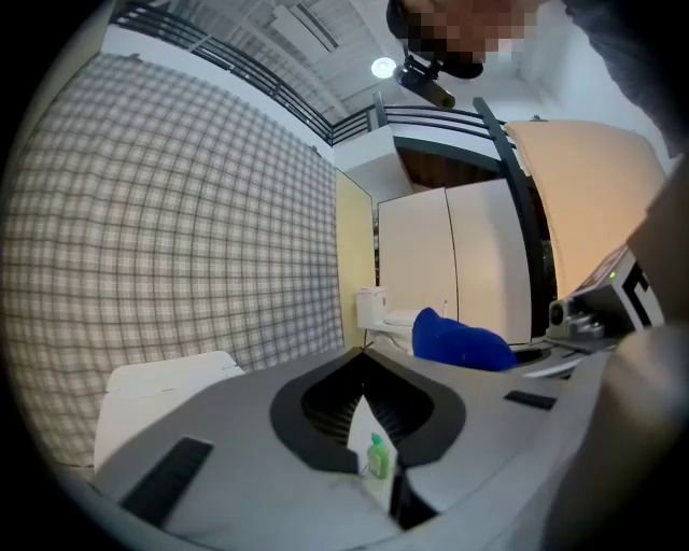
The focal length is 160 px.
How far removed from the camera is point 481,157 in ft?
4.71

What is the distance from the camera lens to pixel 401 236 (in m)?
1.73

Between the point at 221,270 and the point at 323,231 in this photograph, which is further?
the point at 323,231

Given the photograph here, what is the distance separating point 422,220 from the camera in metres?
1.62

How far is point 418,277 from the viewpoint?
5.214 feet

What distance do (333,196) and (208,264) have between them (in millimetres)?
1019

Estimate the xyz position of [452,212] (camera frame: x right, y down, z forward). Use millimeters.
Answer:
(1026, -649, 1462)

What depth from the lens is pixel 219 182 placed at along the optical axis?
1.721ft

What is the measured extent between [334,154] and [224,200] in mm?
2089

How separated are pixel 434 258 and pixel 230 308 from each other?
1658mm

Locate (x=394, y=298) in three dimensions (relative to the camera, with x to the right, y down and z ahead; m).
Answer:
(0.442, 0.251, 1.693)

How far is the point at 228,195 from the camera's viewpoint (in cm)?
57.0

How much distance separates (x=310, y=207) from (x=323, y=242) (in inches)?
10.22

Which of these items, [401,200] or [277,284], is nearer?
[277,284]

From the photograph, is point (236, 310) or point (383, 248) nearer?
point (236, 310)

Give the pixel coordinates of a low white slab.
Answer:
(162,386)

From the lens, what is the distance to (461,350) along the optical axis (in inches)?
4.04

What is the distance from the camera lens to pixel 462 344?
104 mm
